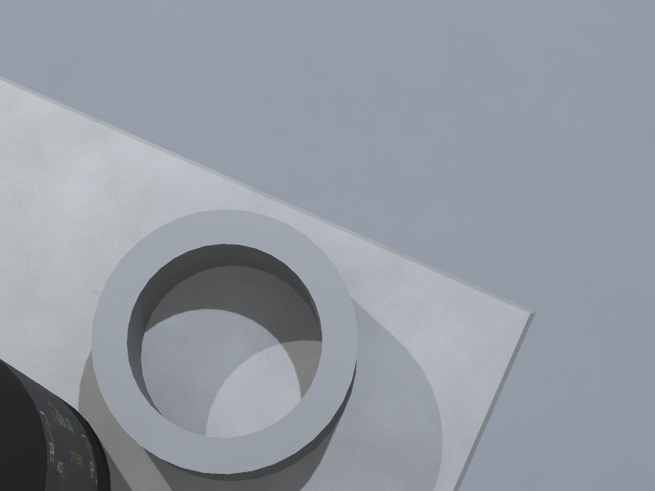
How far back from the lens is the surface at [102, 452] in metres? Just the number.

0.706

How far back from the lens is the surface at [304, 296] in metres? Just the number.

0.712

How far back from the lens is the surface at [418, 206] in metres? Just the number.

1.374

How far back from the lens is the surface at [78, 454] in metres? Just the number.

0.629

